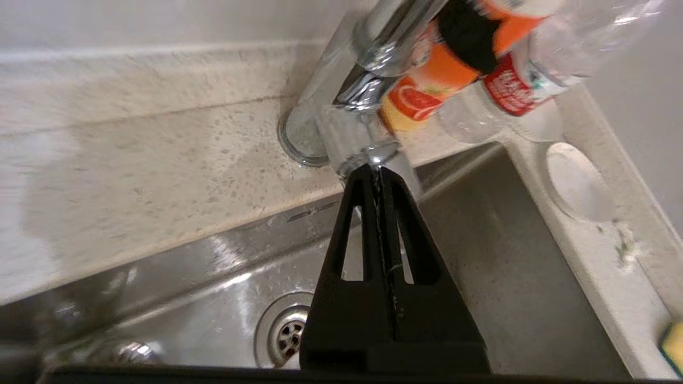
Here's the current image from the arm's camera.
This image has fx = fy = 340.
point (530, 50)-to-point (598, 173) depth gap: 0.161m
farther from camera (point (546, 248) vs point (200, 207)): Point (546, 248)
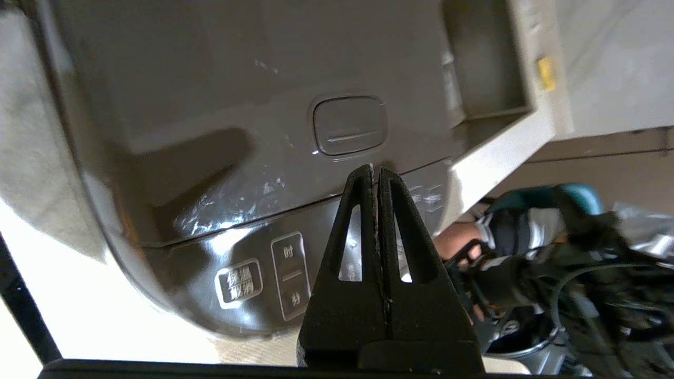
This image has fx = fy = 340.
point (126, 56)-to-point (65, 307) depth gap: 0.125m
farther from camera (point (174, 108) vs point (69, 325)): Point (69, 325)
